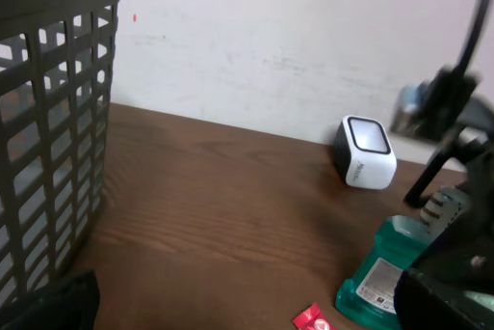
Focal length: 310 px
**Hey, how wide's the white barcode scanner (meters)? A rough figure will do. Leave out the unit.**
0.10

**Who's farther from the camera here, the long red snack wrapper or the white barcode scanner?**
white barcode scanner

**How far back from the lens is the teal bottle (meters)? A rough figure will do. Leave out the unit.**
0.32

